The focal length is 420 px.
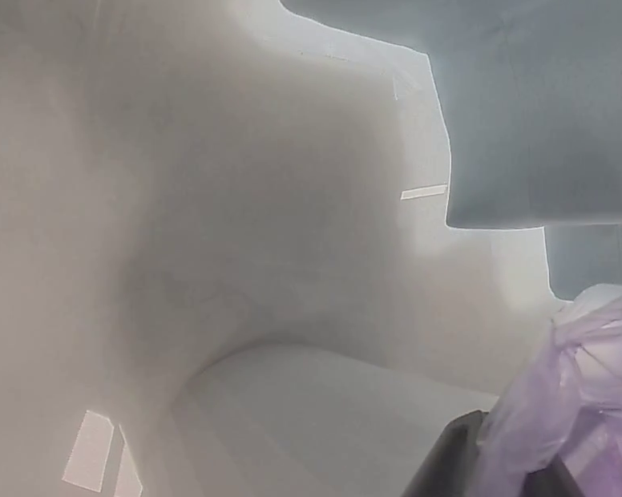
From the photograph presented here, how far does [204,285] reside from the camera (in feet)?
0.93

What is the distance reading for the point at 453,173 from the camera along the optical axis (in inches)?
12.85

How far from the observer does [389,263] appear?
345 millimetres

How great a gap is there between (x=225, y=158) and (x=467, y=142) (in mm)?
182

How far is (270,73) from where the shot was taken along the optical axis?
297mm

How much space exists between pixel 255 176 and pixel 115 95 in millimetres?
104

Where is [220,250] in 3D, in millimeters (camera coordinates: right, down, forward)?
(-59, 2, 287)

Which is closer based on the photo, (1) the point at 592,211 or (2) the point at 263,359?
(1) the point at 592,211

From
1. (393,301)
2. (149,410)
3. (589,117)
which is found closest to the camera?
(589,117)

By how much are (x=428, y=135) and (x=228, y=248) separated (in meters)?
0.20

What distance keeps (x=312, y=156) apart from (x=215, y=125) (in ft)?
0.24

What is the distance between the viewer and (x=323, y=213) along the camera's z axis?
1.046 ft

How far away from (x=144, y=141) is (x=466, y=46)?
9.40 inches

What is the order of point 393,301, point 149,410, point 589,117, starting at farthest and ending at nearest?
point 393,301 > point 149,410 > point 589,117

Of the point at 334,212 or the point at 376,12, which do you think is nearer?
the point at 376,12

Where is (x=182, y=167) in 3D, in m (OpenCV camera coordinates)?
(-0.084, -0.049, 0.275)

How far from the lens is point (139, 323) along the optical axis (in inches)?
10.43

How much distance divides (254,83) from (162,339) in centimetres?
17.8

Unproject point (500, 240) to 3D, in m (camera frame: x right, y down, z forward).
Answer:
(0.198, -0.007, 0.411)

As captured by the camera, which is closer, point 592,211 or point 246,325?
point 592,211

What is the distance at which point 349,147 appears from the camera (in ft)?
1.08

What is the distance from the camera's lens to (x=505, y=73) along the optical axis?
0.26m

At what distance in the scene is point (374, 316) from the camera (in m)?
0.34
